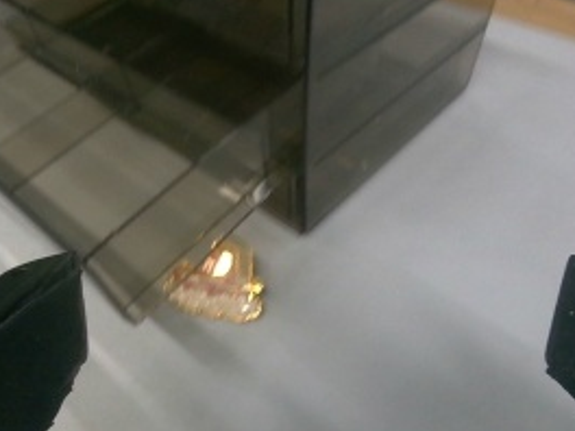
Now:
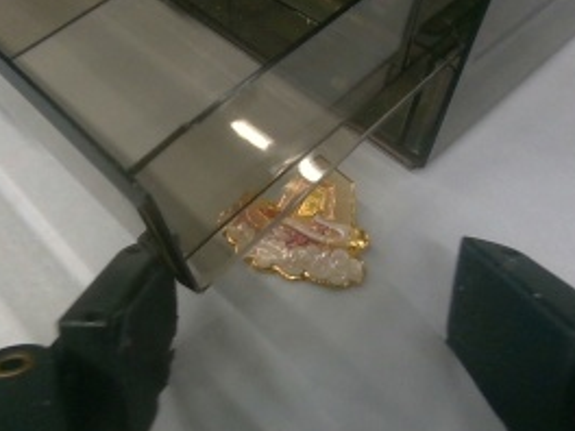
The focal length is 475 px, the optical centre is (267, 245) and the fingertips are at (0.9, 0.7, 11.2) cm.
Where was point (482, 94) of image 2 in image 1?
[353, 173]
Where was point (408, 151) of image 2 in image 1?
[294, 223]
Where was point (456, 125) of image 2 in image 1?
[329, 200]
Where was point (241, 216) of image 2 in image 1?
[171, 272]
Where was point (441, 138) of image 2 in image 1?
[312, 212]
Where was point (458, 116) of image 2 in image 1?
[329, 194]
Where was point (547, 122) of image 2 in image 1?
[401, 192]
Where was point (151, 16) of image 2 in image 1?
[123, 139]
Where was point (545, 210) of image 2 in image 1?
[393, 256]
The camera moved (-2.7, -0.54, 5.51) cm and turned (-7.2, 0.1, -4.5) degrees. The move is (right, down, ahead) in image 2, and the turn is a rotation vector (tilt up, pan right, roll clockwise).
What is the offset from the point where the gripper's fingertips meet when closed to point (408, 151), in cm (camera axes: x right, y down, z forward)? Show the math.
In image 1: (294, 223)
Lens distortion: small
Corrected for the turn = (294, 223) rotated by (7.2, -0.1, 4.5) degrees = (298, 165)
Shift in x = 298 - 408 = -110 px
Pixels from centre = 298 - 267 = 31 px
Depth = (focal length * move right - pixels from centre * move ahead) / shift = (475 * (-2.7) - 31 * 5.51) / (-110) = (-1282.5 - 170.81) / (-110) = -1453.31 / (-110) = 13.2 cm
Right of the camera = (x - centre x) * depth / focal length = (408 - 267) * 13.2 / 475 = 3.9 cm
Down from the camera = (y - centre y) * depth / focal length = (151 - 245) * 13.2 / 475 = -2.6 cm
Offset = (right, down, depth) - fingertips = (3.9, -2.6, 13.2) - (0.9, 0.7, 11.2) = (3.0, -3.3, 2.0) cm
Between the fingers? no
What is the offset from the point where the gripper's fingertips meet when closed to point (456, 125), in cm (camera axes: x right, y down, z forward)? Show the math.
In image 1: (329, 200)
Lens distortion: small
Corrected for the turn = (329, 200) rotated by (7.2, -0.1, 4.5) degrees = (335, 144)
Shift in x = 335 - 456 = -121 px
Pixels from centre = 335 - 267 = 68 px
Depth = (focal length * move right - pixels from centre * move ahead) / shift = (475 * (-2.7) - 68 * 5.51) / (-121) = (-1282.5 - 374.68) / (-121) = -1657.18 / (-121) = 13.7 cm
Right of the camera = (x - centre x) * depth / focal length = (456 - 267) * 13.7 / 475 = 5.5 cm
Down from the camera = (y - centre y) * depth / focal length = (125 - 245) * 13.7 / 475 = -3.5 cm
Offset = (right, down, depth) - fingertips = (5.5, -3.5, 13.7) - (0.9, 0.7, 11.2) = (4.6, -4.2, 2.5) cm
Between the fingers? no
